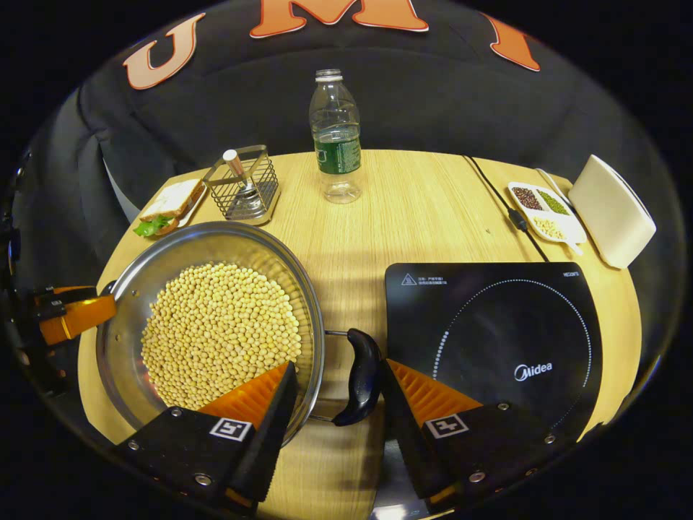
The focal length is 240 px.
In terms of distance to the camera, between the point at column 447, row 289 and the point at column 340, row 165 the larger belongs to the point at column 340, row 165.
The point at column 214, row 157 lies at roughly 22.1 inches from the camera.
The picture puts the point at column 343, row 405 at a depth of 7.2 inches.
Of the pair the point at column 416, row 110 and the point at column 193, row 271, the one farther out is the point at column 416, row 110.
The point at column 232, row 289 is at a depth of 8.6 inches.
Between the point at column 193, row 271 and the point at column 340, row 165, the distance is 9.6 inches.
